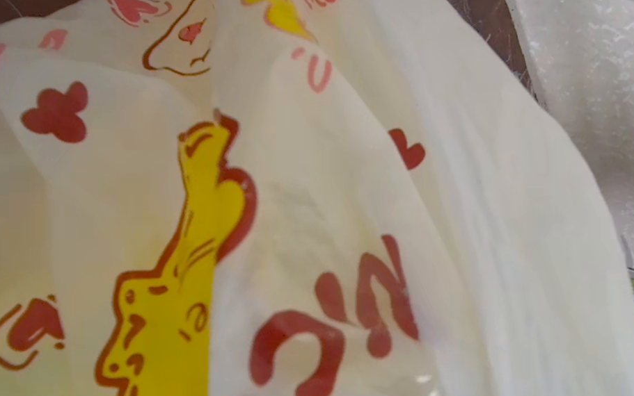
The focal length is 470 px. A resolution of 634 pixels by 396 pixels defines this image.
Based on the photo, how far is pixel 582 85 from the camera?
1.555ft

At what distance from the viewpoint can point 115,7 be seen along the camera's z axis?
0.21 metres

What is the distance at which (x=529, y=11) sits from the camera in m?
0.44

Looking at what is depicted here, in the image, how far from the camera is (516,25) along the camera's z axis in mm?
425
